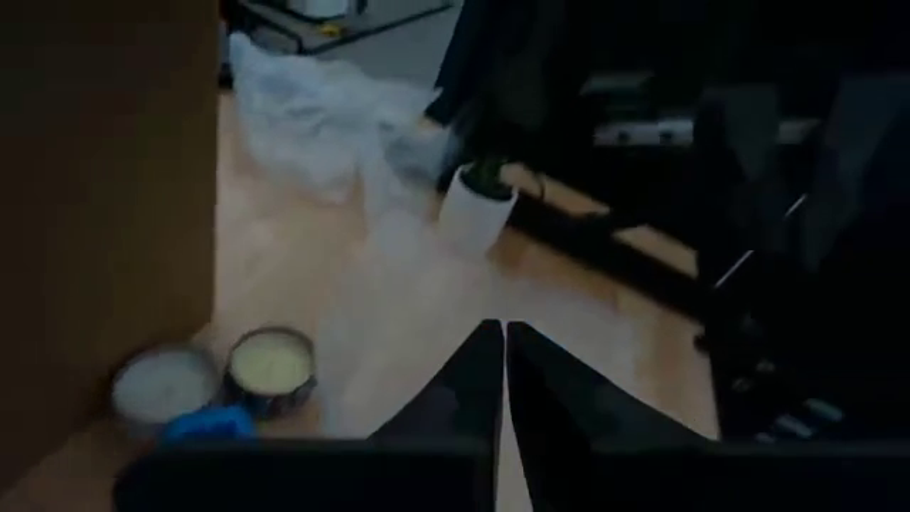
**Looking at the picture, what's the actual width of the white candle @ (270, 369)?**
0.054 metres.

